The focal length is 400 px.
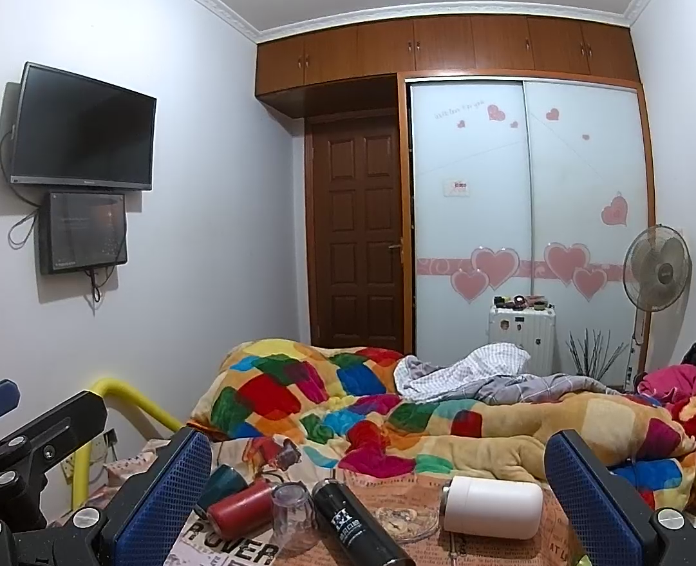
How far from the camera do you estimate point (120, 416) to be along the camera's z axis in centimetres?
145.7

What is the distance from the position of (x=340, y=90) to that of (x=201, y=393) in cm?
214.7

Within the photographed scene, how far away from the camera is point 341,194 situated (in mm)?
3135

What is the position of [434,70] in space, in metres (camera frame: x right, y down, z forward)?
(0.508, -1.334, 2.188)

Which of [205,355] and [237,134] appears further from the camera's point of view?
[237,134]

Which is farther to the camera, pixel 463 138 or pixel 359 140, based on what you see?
pixel 359 140

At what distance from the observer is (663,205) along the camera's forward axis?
5.746 feet

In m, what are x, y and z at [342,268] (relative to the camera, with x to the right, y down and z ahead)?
(-0.042, -0.114, 3.197)

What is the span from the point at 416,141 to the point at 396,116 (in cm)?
74.9

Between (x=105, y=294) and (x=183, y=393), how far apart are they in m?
0.71

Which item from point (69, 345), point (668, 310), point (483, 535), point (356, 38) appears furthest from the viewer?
point (356, 38)

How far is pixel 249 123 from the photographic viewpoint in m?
2.53

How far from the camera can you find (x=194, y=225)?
2030 millimetres

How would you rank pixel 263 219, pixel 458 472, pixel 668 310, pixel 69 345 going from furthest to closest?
1. pixel 263 219
2. pixel 668 310
3. pixel 69 345
4. pixel 458 472

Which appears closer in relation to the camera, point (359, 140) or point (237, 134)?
point (237, 134)

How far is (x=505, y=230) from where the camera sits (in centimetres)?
221.2

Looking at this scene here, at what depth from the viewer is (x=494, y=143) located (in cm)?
217.4

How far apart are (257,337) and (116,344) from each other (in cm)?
126.2

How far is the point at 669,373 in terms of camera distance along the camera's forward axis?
1.13 metres

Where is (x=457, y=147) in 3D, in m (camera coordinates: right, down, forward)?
(0.645, -0.828, 2.251)

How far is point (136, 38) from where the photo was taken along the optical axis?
1.43 metres

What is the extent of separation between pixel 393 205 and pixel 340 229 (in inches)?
18.27

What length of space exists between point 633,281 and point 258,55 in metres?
2.78
